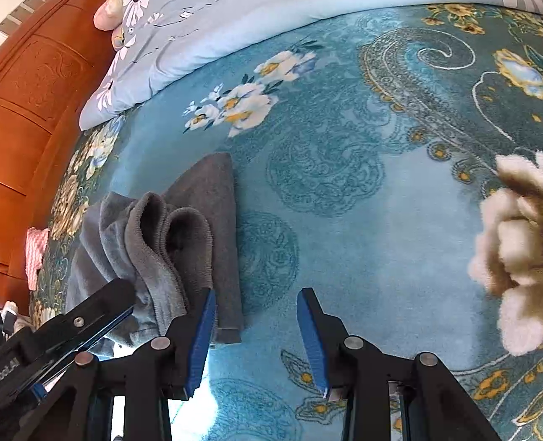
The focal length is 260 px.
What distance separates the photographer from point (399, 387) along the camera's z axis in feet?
0.20

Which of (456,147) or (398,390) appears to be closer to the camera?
(398,390)

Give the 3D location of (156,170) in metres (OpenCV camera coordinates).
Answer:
(-0.185, -0.082, 0.381)

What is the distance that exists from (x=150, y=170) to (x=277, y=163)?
248 mm

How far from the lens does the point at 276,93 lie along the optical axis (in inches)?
11.90

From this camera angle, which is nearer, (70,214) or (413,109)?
(413,109)

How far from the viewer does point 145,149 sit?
0.43 meters

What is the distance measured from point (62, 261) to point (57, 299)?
10.3 cm

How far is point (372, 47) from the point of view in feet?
0.83

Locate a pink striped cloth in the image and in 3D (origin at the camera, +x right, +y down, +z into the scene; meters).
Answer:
[35, 251], at (-0.775, 0.097, 0.577)

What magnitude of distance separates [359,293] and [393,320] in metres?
0.03

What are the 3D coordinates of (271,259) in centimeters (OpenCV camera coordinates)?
(0.0, 3.4, 22.3)

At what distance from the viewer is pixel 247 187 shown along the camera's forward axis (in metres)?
0.27

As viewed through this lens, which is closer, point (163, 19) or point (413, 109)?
point (413, 109)

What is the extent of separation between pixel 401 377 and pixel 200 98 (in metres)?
0.46

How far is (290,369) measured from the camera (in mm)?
178

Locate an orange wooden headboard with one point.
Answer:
(3, 141)

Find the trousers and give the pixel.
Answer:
(171,243)

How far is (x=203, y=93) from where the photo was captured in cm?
40.0

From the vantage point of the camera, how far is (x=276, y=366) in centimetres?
18.4
